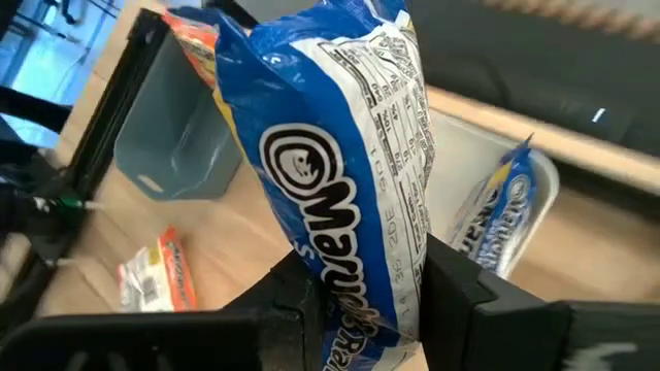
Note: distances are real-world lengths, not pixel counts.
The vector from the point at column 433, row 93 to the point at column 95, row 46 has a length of 277.2 cm.
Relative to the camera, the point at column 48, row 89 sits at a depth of 244.0 cm.
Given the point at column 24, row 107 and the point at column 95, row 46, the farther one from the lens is the point at column 95, row 46.
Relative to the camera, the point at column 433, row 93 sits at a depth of 33.1 cm.
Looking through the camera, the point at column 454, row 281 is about 7.0 cm away.
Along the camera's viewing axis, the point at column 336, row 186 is 6.1 cm out.
